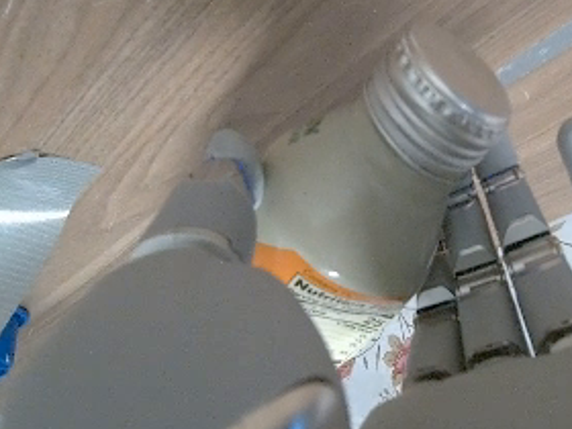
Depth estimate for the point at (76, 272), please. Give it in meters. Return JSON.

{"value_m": 0.41}

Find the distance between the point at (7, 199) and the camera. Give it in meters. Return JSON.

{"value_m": 0.31}

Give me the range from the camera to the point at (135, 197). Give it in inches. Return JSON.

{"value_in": 13}

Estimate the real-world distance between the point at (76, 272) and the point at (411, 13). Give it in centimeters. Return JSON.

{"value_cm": 32}

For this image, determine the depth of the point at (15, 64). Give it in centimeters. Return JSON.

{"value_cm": 22}

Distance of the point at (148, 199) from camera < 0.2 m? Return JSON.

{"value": false}

